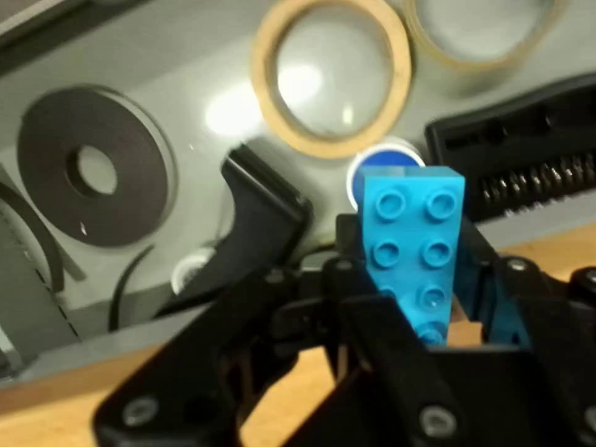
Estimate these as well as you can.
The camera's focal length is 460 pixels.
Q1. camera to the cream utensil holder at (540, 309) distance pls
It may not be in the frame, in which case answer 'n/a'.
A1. n/a

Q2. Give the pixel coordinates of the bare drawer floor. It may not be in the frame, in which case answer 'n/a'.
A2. (198, 62)

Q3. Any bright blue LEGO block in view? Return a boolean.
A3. true

